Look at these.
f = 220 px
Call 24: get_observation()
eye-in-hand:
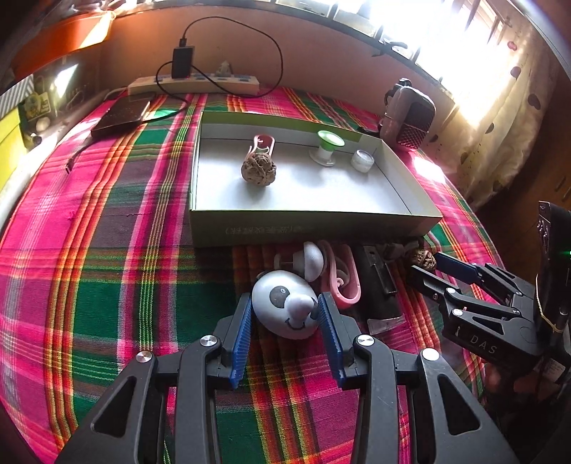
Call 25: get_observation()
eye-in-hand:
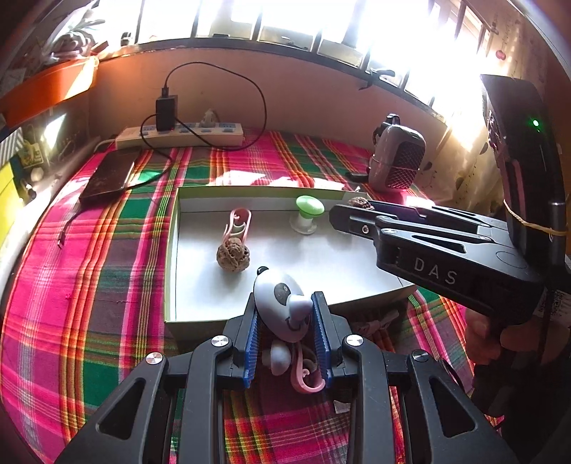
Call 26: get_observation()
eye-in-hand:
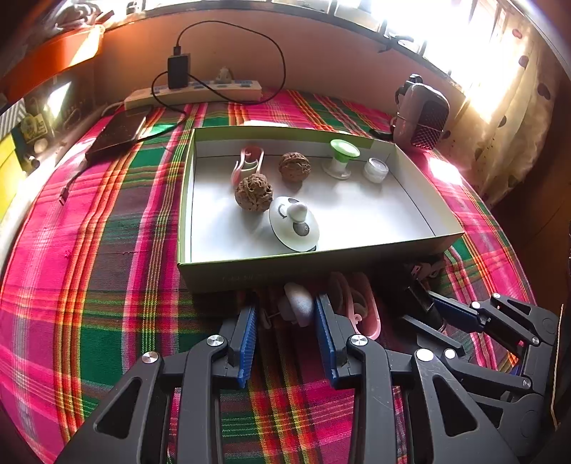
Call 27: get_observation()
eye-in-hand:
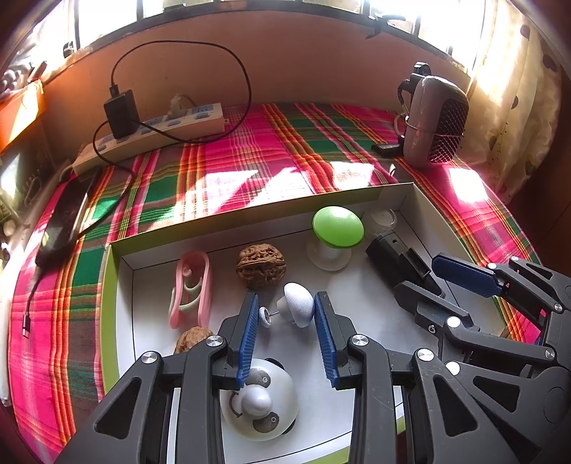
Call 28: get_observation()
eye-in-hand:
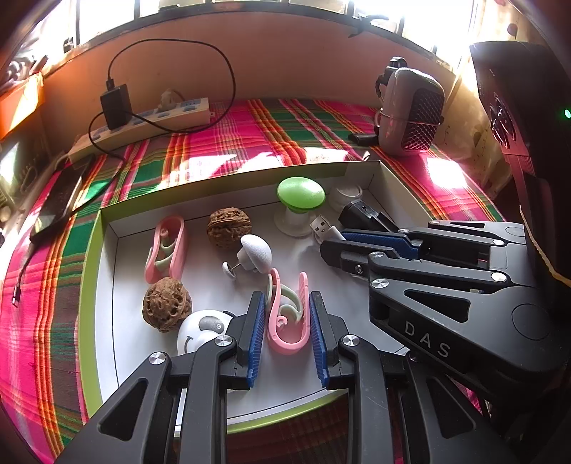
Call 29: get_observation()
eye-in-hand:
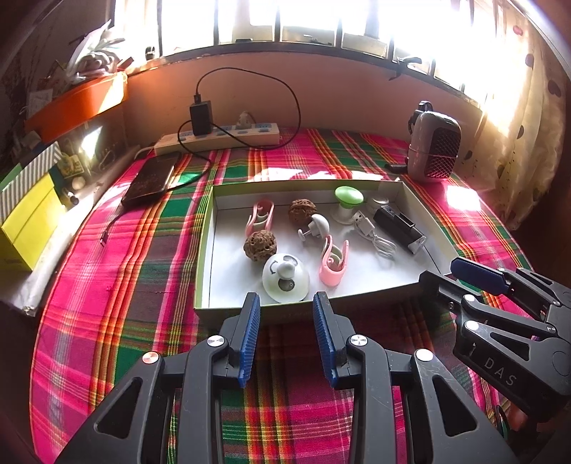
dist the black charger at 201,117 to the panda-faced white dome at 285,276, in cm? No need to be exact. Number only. 36
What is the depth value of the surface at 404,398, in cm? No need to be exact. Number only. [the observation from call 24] 11
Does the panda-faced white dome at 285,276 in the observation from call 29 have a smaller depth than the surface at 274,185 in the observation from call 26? Yep
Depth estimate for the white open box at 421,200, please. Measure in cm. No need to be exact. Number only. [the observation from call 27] 16
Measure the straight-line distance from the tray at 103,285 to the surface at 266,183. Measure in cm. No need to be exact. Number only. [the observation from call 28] 14
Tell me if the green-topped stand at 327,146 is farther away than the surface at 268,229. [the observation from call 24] Yep
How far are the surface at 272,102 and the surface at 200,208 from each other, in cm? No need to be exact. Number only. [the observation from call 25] 37
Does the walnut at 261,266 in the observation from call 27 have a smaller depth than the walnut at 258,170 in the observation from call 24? Yep
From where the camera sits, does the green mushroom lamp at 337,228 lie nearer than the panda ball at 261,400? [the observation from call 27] Nope
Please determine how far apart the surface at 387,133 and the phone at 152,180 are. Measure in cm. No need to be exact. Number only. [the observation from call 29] 57
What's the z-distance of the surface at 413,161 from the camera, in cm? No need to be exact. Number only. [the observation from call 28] 28
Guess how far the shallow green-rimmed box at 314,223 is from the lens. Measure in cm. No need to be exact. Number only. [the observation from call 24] 15
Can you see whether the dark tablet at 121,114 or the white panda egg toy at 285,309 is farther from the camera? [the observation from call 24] dark tablet
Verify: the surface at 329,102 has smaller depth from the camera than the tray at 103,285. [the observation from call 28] Nope
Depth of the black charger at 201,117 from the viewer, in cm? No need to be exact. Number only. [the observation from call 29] 35
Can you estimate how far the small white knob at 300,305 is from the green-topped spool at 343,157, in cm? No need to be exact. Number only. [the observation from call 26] 16
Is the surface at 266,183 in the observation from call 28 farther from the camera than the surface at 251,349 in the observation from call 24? Yep
